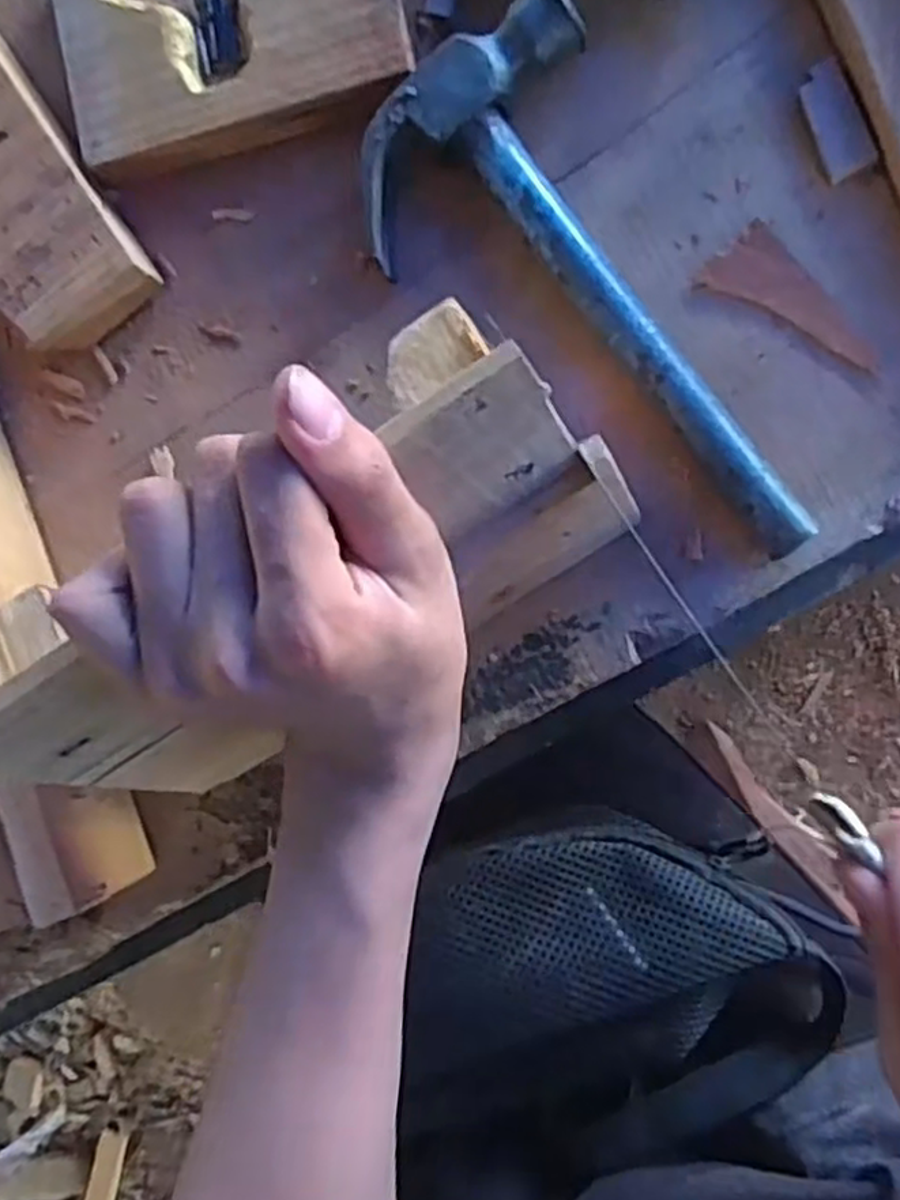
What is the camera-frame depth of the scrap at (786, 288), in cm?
34.8
